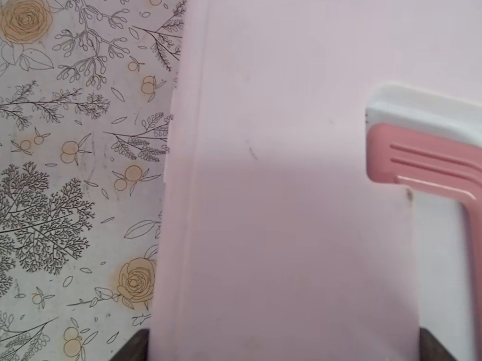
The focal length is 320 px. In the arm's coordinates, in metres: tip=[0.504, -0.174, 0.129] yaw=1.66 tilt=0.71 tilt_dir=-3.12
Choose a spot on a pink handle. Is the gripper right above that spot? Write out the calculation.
Pink handle: at (439, 166)
Going straight down, the gripper lands at: (280, 348)
Offset right in the image ≈ 0.051 m
Offset up in the image ≈ 0.051 m
Image right, in the arm's axes = (cos(yaw), sin(yaw)) = (cos(1.66), sin(1.66)) = (-0.089, 0.996)
Image up, in the arm's axes = (-sin(yaw), cos(yaw)) = (-0.996, -0.089)
Move = offset right × image right + offset up × image up = 0.051 × (-0.089, 0.996) + 0.051 × (-0.996, -0.089) = (-0.055, 0.046) m
Goal = tip + move = (0.504, -0.174) + (-0.055, 0.046) = (0.449, -0.128) m
Length of the move = √((-0.055)² + 0.046²) = 0.072 m
Lined up (within 0.02 m)? 0.072 ≥ 0.02, so no
